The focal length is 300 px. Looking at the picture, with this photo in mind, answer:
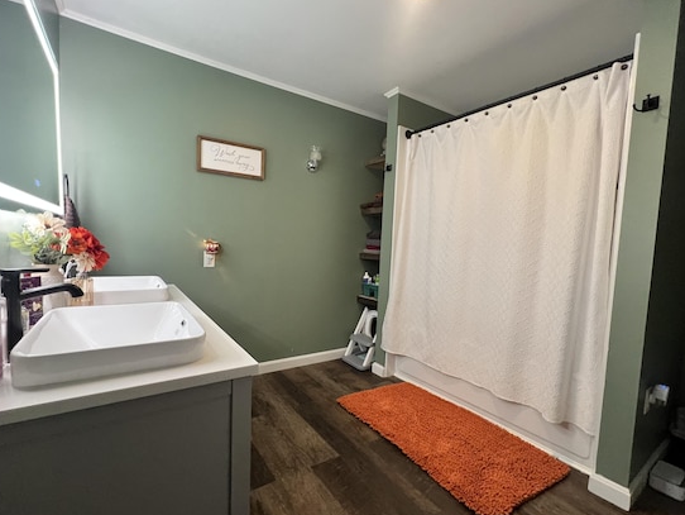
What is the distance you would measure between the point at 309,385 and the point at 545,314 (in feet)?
5.47

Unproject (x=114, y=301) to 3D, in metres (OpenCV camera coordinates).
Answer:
(-1.00, 0.20, 1.33)

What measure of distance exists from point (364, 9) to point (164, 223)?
1.73 metres

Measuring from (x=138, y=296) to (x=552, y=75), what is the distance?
2.88 metres

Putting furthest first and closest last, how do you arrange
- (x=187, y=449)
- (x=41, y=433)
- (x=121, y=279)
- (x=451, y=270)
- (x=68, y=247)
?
1. (x=451, y=270)
2. (x=121, y=279)
3. (x=68, y=247)
4. (x=187, y=449)
5. (x=41, y=433)

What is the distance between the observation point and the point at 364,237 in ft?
9.82

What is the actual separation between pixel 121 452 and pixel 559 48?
2.70 meters

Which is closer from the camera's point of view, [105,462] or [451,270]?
[105,462]

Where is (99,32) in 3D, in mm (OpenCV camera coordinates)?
(-1418, -1305, 1848)

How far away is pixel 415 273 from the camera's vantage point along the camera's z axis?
7.67 ft

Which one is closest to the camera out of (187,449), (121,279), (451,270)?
(187,449)

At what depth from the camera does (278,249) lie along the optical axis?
2.52 m

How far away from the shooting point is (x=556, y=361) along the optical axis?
153 centimetres

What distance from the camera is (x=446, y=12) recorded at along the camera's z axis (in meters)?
1.62

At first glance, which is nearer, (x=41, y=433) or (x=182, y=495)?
(x=41, y=433)

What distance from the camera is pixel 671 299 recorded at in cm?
143

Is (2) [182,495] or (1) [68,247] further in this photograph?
(1) [68,247]

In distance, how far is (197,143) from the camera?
214 cm

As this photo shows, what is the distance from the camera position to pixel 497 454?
155 centimetres

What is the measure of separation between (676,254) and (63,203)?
122 inches

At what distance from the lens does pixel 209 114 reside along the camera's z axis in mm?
2186

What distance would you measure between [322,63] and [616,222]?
76.9 inches

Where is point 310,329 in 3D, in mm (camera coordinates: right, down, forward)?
(-290, 657, 2715)
